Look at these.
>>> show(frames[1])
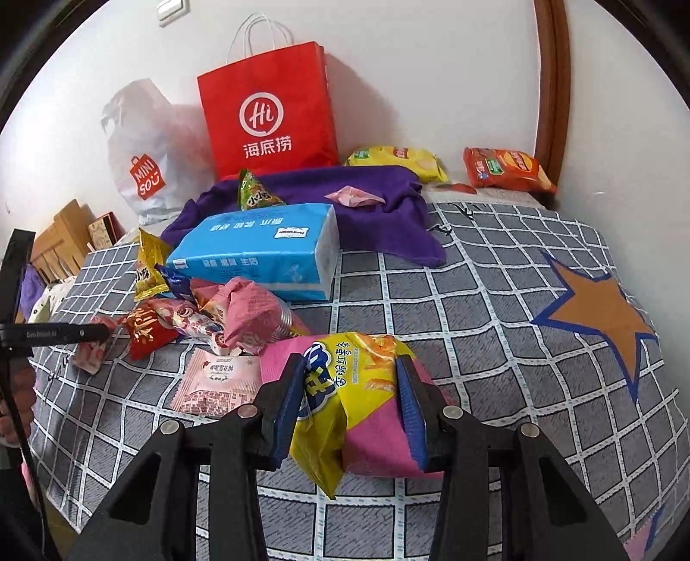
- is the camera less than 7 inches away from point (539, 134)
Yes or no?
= no
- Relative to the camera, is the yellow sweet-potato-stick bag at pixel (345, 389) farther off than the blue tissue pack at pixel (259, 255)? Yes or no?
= no
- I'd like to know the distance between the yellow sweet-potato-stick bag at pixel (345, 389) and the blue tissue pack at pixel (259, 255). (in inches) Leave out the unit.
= 5.3
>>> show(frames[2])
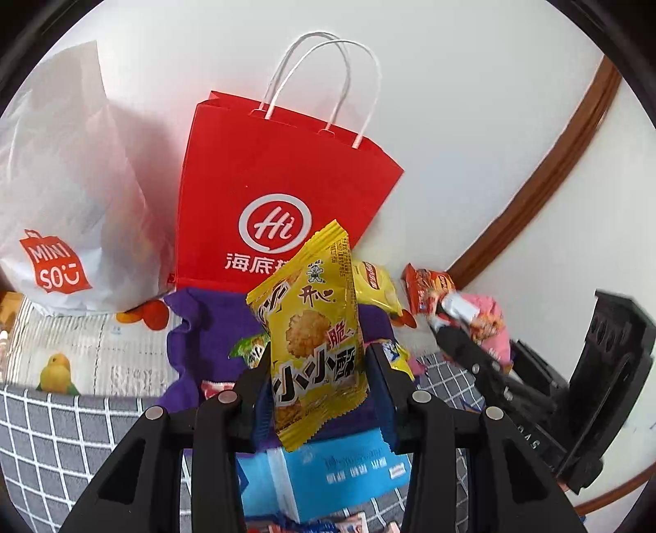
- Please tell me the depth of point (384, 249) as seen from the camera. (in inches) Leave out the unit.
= 21.1
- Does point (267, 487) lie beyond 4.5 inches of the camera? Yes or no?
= yes
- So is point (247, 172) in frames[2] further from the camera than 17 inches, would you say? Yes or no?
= no
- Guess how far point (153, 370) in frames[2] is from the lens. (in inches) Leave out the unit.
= 9.7
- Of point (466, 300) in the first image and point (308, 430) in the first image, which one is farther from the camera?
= point (466, 300) in the first image
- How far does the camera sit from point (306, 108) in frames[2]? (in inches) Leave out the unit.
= 10.3
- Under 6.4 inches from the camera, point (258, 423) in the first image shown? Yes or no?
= yes
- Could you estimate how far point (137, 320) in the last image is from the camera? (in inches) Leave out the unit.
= 10.8
